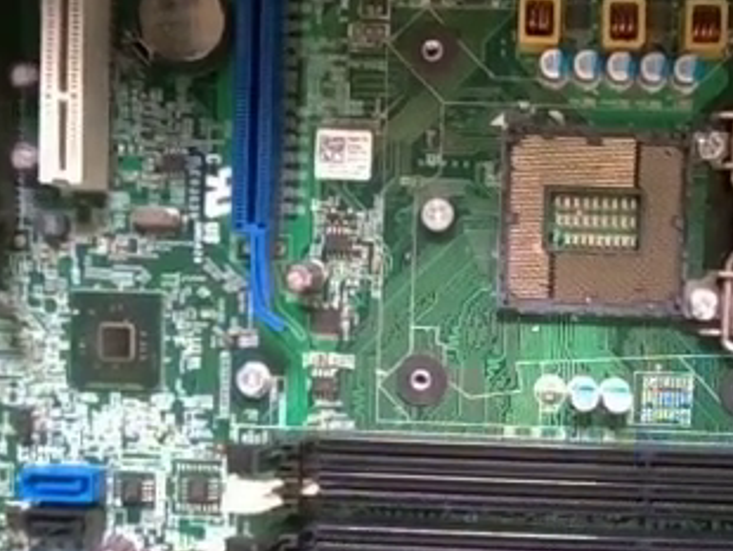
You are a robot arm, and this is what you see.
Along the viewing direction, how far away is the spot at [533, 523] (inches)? 8.1 inches.
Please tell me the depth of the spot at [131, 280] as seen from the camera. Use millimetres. I'd say 227 millimetres.
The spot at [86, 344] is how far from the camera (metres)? That's 0.227 metres.
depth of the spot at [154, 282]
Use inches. 8.9 inches from the camera.
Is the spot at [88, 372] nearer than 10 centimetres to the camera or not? no
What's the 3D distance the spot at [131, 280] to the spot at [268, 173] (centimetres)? I'd say 4.2 centimetres.
